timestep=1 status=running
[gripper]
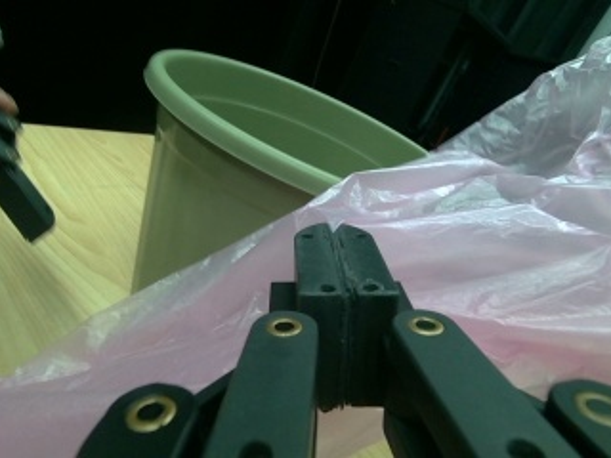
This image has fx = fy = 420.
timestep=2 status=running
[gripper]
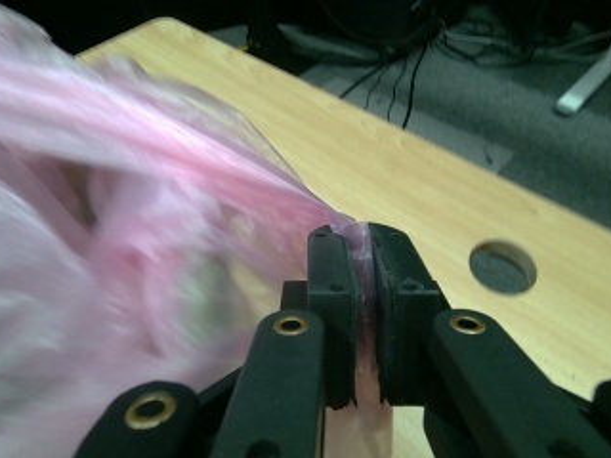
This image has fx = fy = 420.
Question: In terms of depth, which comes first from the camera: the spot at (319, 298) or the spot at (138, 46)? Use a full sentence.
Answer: For the spot at (319, 298) versus the spot at (138, 46), closer to the camera is the spot at (319, 298).

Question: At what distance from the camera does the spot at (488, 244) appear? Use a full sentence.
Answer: The picture puts the spot at (488, 244) at a depth of 32.1 cm.

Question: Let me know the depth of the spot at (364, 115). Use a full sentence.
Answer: The spot at (364, 115) has a depth from the camera of 42.8 cm.

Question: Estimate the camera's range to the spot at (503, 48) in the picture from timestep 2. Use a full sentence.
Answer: Relative to the camera, the spot at (503, 48) in the picture from timestep 2 sits at a depth of 163.3 cm.

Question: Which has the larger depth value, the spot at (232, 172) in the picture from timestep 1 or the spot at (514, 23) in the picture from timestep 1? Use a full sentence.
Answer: Looking at the spot at (232, 172) in the picture from timestep 1 and the spot at (514, 23) in the picture from timestep 1, the one further back is the spot at (514, 23) in the picture from timestep 1.

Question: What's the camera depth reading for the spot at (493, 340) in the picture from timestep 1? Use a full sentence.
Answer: The z-distance from the camera to the spot at (493, 340) in the picture from timestep 1 is 9.7 cm.

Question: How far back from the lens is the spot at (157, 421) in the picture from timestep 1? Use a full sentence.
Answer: The distance from the camera to the spot at (157, 421) in the picture from timestep 1 is 5.4 cm.

